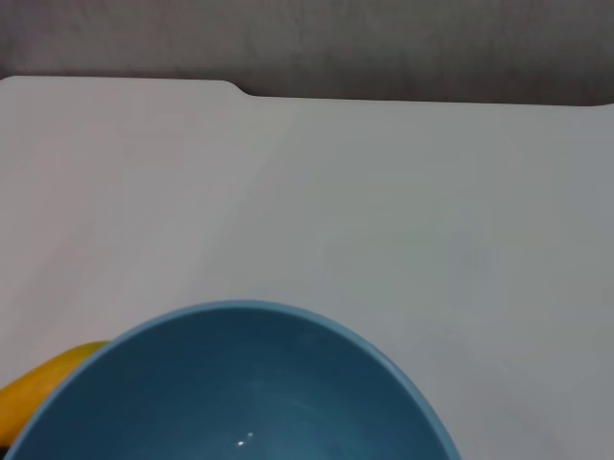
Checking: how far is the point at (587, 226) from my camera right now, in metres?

It's 0.35 metres away.

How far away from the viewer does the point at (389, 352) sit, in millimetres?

Approximately 332 millimetres.

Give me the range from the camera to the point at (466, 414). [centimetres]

30 centimetres from the camera.

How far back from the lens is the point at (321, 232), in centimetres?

I'd estimate 41 centimetres.

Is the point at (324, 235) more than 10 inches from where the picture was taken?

yes

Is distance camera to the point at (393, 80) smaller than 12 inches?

no

